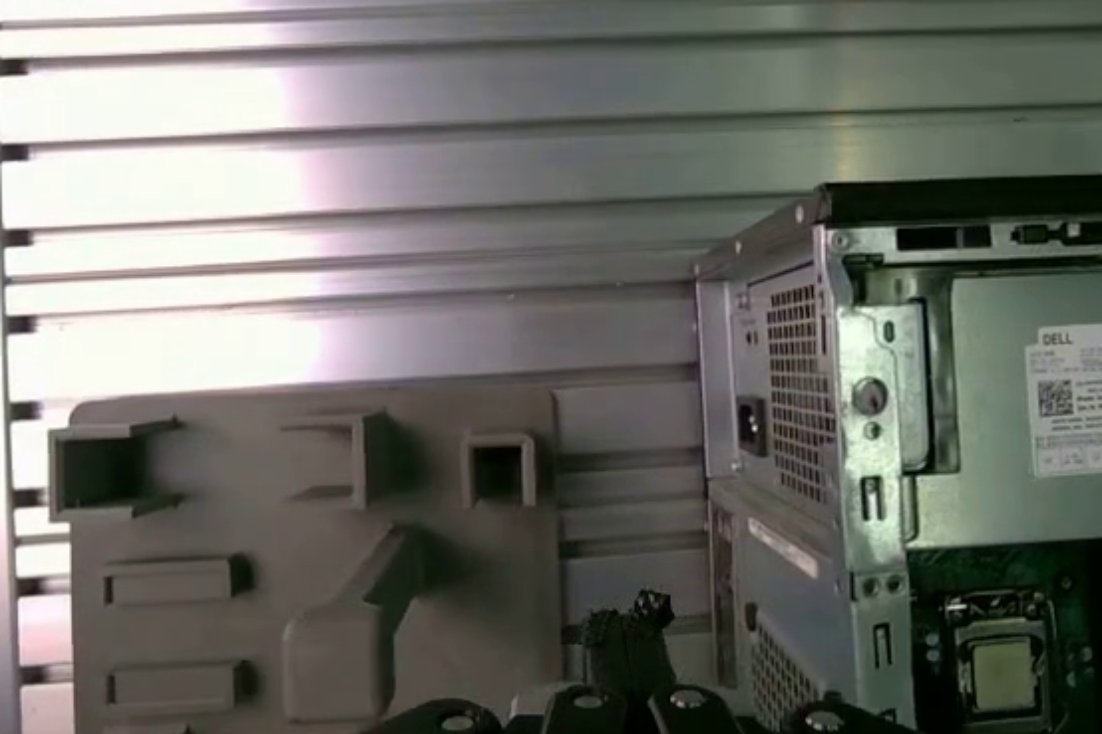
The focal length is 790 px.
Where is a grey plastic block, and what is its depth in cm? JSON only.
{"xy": [166, 579], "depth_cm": 34.2}
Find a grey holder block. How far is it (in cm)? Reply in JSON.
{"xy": [100, 480], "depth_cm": 33.8}
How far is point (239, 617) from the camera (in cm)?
35.2
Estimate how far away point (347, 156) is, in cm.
36.9
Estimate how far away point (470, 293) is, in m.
0.370
